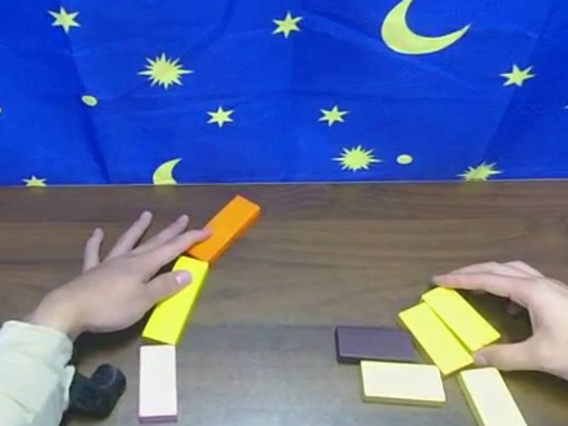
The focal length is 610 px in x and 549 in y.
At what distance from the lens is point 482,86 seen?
0.568m

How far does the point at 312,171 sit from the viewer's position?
0.668 metres

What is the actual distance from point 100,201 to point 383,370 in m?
0.331

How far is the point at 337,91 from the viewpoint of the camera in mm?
576

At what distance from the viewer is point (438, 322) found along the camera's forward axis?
56.9cm

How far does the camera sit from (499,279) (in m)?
0.562

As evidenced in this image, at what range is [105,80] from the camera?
0.526 meters

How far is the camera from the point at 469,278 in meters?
0.573

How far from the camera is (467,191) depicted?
0.687 metres

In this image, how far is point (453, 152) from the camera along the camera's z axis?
2.125 ft

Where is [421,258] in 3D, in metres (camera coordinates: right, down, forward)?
(0.126, 0.044, 0.625)

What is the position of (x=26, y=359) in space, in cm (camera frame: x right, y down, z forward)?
(-18.2, 11.5, 43.6)

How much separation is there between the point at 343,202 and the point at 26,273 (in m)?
0.330

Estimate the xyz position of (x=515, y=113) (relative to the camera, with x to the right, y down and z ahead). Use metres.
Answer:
(0.211, -0.105, 0.598)

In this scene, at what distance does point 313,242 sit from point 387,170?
0.120m
